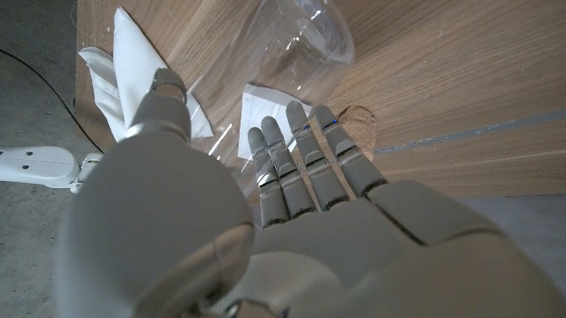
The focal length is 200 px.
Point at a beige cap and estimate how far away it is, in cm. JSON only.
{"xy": [359, 124], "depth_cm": 28.8}
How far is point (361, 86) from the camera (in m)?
0.272
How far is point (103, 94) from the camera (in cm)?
29.6
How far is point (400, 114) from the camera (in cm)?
30.0
